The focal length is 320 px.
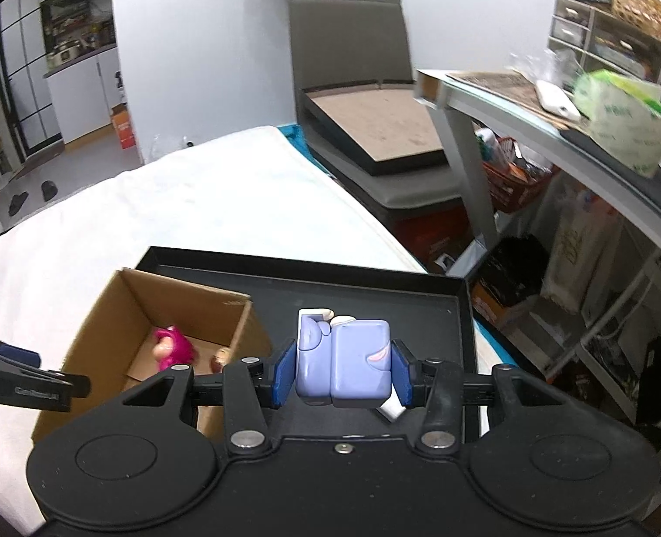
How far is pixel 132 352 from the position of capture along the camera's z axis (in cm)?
30.4

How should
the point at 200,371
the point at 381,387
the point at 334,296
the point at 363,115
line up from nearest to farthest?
the point at 381,387 < the point at 200,371 < the point at 334,296 < the point at 363,115

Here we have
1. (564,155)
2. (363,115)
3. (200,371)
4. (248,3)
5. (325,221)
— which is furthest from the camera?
(248,3)

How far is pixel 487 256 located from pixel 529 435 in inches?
27.95

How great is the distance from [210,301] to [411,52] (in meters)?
0.989

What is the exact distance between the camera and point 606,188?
19.2 cm

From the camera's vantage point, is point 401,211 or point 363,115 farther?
point 363,115

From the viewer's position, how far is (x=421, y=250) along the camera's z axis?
741 millimetres

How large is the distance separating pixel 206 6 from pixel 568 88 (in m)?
1.516

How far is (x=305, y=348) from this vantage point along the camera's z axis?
131mm

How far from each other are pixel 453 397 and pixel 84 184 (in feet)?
7.278

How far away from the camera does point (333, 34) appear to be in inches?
28.45

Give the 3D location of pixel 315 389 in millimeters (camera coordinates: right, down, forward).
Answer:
(-6, 48, 123)

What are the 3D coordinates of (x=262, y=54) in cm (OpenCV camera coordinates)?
(-35.4, -108.0, 136.0)

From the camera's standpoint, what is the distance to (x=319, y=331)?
0.135 m

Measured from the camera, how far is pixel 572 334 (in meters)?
0.701

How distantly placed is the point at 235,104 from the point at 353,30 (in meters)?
0.936

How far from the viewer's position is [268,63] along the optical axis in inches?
55.55

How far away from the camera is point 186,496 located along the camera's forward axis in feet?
0.128

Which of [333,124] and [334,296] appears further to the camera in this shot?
[333,124]

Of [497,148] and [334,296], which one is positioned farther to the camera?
[497,148]

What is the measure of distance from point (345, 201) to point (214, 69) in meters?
1.314

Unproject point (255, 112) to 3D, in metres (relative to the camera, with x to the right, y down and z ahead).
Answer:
(-0.408, -0.832, 1.561)
